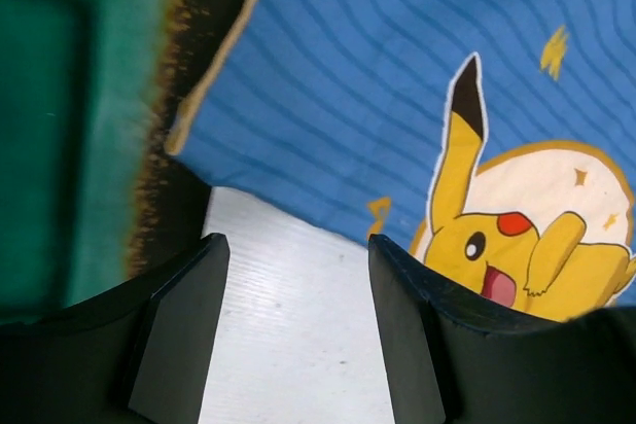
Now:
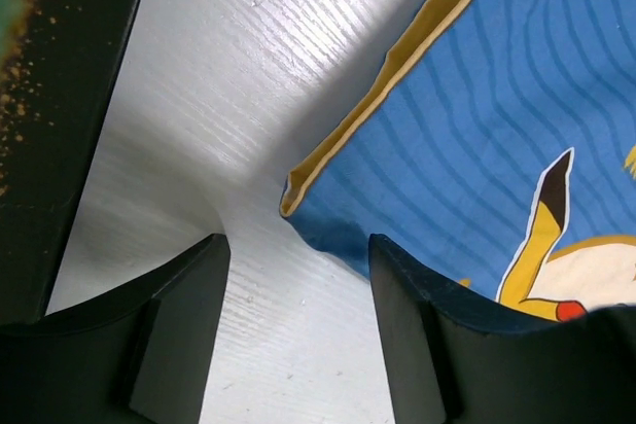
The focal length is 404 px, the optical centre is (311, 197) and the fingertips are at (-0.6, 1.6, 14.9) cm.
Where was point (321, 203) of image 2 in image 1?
[208, 136]
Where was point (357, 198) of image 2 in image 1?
[247, 126]
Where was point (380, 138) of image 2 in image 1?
[254, 59]
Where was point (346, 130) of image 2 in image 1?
[221, 57]
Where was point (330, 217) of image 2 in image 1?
[222, 150]
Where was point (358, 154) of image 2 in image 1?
[236, 80]
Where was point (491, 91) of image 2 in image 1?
[369, 0]
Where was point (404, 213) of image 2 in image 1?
[305, 137]
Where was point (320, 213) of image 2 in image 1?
[210, 147]
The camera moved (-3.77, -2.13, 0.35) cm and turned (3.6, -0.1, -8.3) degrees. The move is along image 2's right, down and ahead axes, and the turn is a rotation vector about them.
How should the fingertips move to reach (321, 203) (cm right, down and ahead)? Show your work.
Same point in image 1: (208, 136)
Lens distortion: small
With the camera's turn undone = (208, 136) rotated by (-3.6, 0.1, 8.3) degrees = (218, 148)
Disparity in x = 218 - 321 = -103 px
Pixels from centre = 218 - 311 = -93 px
Depth = (focal length × move right - pixels from centre × move ahead) / disparity = (404 × (-3.77) - (-93) × 0.35) / (-103) = (-1523.08 - (-32.55)) / (-103) = -1490.53 / (-103) = 14.5 cm
Right of the camera = (x - centre x) × depth / focal length = (321 - 311) × 14.5 / 404 = 0.4 cm
Down from the camera = (y - centre y) × depth / focal length = (203 - 197) × 14.5 / 404 = 0.2 cm
Offset = (right, down, depth) - fingertips = (0.4, 0.2, 14.5) - (-0.6, 1.6, 14.9) = (1.0, -1.4, -0.4) cm
Is that point where the fingertips would close? maybe
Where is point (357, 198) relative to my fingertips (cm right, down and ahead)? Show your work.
Same point in image 1: (247, 126)
Lens distortion: small
With the camera's turn undone = (247, 126) rotated by (-3.6, 0.1, 8.3) degrees = (257, 144)
Disparity in x = 257 - 357 = -100 px
Pixels from centre = 257 - 311 = -54 px
Depth = (focal length × move right - pixels from centre × move ahead) / disparity = (404 × (-3.77) - (-54) × 0.35) / (-100) = (-1523.08 - (-18.9)) / (-100) = -1504.18 / (-100) = 15.0 cm
Right of the camera = (x - centre x) × depth / focal length = (357 - 311) × 15.0 / 404 = 1.7 cm
Down from the camera = (y - centre y) × depth / focal length = (198 - 197) × 15.0 / 404 = 0.0 cm
Offset = (right, down, depth) - fingertips = (1.7, 0.0, 15.0) - (-0.6, 1.6, 14.9) = (2.3, -1.6, 0.1) cm
Is that point where the fingertips would close? maybe
